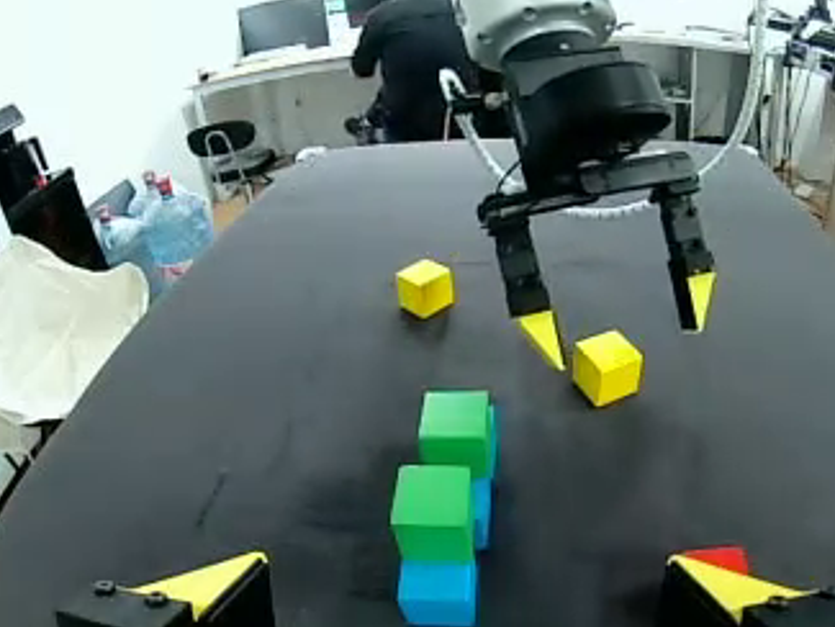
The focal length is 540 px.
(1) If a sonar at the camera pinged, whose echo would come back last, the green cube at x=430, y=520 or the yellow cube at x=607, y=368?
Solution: the yellow cube
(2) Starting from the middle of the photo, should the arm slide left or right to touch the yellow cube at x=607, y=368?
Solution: right
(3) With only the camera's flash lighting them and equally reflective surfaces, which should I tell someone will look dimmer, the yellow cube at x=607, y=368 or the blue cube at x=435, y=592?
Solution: the yellow cube
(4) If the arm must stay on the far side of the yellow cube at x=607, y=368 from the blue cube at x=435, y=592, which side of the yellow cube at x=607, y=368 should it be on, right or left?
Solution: right
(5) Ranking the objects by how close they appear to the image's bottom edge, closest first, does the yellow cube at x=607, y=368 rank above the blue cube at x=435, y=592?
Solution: no
